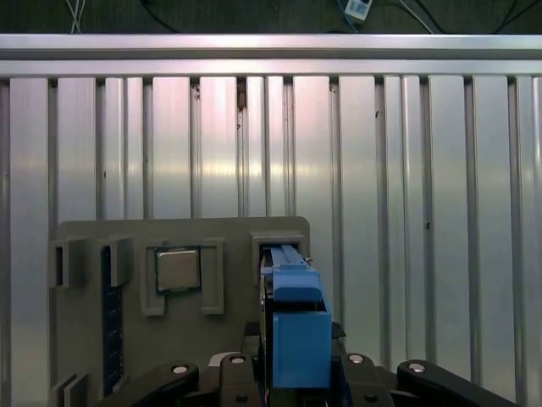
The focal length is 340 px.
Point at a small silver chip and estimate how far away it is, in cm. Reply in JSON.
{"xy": [178, 266], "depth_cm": 26.5}
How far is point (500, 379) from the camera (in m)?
0.289
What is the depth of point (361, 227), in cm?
28.9
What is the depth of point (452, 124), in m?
0.293
